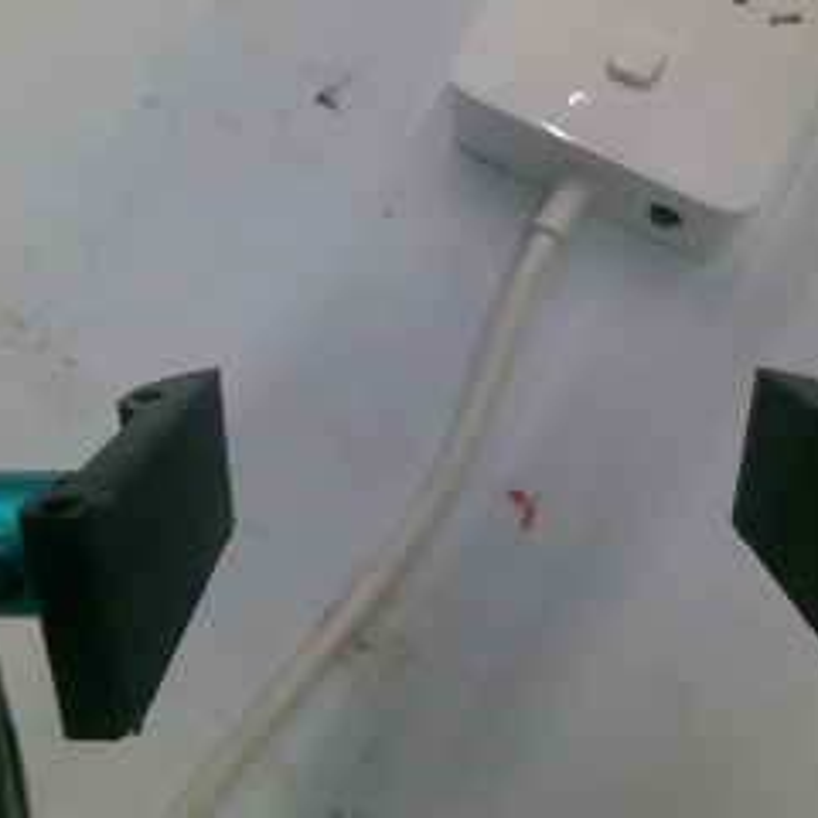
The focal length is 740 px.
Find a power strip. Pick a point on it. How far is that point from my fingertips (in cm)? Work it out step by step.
Where the fingertips would meet: at (482, 458), depth ≈ 11.4 cm
Power strip: at (645, 93), depth ≈ 18.2 cm
Forward = object depth − fingertip depth = 18.2 − 11.4 = 6.8 cm
Right of the fingertips ≈ 4.6 cm
Down from the fingertips ≈ -8.5 cm
Distance = √(forward² + right² + down²) = √(6.8² + 4.6² + (-8.5)²) = 11.8 cm
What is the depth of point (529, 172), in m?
0.207
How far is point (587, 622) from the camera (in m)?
0.189
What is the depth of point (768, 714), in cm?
18.0
